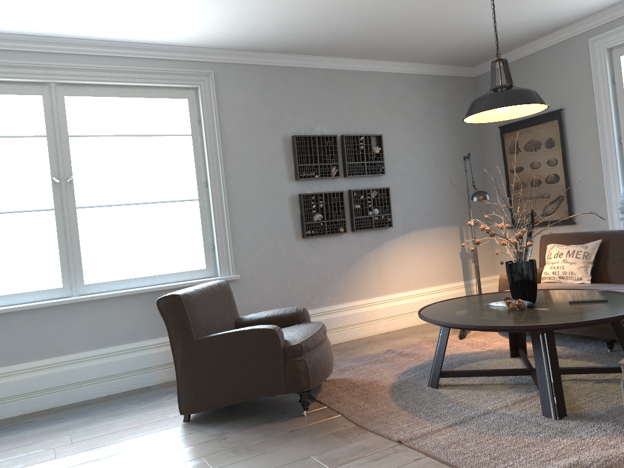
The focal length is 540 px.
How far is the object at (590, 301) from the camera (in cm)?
318.8
